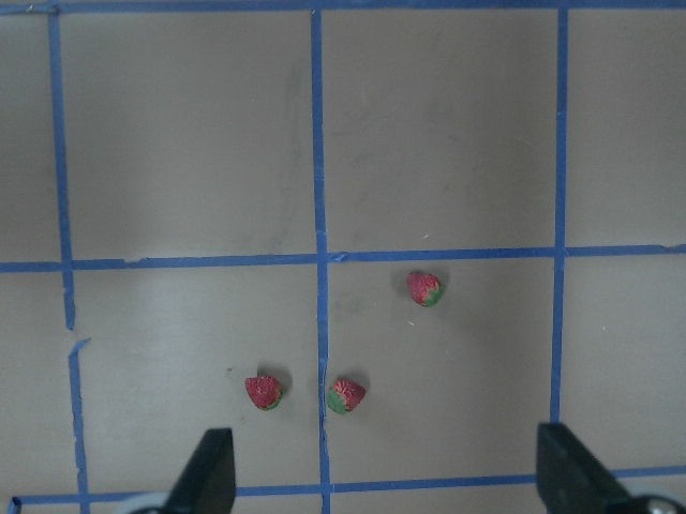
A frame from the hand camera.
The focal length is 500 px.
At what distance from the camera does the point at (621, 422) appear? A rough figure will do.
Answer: 0.52 m
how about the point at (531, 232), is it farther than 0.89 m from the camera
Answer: Nope
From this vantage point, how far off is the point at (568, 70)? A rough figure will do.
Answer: 0.47 m
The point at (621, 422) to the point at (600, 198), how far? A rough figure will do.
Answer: 0.23 m
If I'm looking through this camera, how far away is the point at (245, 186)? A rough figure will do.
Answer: 0.47 m
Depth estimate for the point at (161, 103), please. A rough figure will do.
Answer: 0.46 m
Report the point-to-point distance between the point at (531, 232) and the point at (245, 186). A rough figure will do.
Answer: 0.28 m
